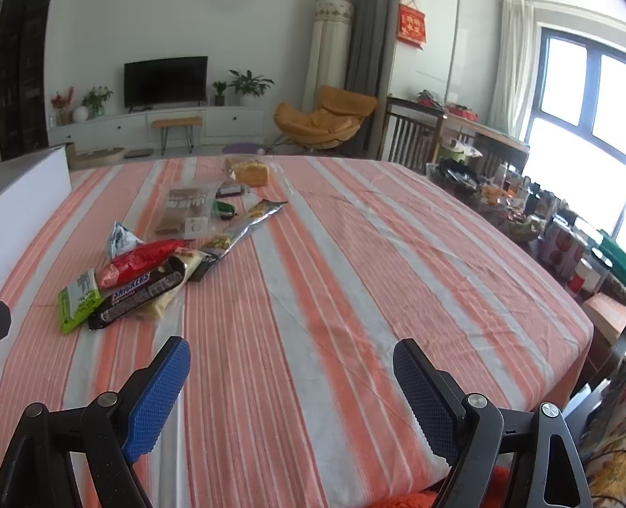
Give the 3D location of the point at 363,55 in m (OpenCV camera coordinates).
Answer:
(0.520, -1.888, 2.229)

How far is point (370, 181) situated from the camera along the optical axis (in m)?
0.638

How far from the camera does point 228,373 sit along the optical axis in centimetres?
20.1

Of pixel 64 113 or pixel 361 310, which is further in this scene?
pixel 64 113

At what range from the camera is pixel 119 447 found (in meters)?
0.044

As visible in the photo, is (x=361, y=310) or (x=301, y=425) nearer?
(x=301, y=425)

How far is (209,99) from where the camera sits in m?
2.495

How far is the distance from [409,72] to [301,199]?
8.213ft

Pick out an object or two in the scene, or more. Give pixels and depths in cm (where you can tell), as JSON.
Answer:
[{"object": "cluttered side table", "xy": [526, 215], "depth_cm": 67.1}, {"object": "orange-and-white striped cloth", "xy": [339, 280], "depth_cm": 32.1}, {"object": "floral chair", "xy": [623, 419]}]

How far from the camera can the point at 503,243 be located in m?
0.493

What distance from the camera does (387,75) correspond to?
7.100 ft

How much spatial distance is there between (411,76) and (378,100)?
0.429 m

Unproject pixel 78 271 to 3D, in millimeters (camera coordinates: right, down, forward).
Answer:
(-276, 19, 256)

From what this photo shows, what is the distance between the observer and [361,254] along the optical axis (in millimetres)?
371

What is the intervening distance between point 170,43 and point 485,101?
3456mm

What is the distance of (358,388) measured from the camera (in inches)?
8.20

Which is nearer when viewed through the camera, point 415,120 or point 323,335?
point 323,335

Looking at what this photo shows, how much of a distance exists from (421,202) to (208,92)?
273.7 cm
